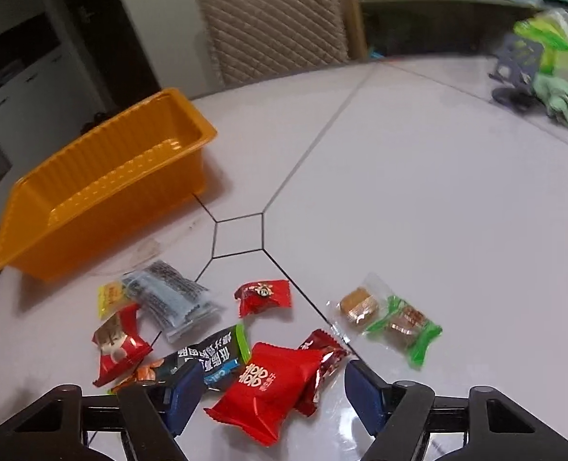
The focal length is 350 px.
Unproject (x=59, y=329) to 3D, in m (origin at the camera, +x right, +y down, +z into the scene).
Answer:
(-0.218, 0.090, 0.289)

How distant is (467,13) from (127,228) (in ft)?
4.748

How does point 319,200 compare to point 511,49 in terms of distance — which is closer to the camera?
point 319,200

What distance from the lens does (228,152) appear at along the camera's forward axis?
1.396ft

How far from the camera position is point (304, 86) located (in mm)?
523

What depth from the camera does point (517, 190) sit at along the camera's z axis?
0.941 feet

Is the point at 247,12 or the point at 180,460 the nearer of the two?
the point at 180,460

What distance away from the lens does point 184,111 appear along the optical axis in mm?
385

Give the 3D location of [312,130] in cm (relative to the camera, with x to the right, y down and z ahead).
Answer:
(3.5, -12.1, 42.0)

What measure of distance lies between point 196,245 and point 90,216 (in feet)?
0.364

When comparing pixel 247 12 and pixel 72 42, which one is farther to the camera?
pixel 72 42

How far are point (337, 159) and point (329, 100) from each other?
14.9 cm

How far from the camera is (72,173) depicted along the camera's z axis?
44.4cm

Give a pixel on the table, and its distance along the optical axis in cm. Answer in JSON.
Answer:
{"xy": [441, 199], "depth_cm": 29.8}

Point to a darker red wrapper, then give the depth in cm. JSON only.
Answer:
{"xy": [325, 367], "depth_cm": 19.9}

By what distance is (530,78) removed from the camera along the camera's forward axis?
1.137 feet

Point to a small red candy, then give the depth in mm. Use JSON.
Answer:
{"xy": [264, 297], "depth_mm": 240}

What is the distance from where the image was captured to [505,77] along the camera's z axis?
37.3 cm

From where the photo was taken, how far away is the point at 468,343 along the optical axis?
0.664 ft

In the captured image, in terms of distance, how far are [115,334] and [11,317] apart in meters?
0.220

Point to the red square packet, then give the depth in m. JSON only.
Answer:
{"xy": [269, 388], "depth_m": 0.176}
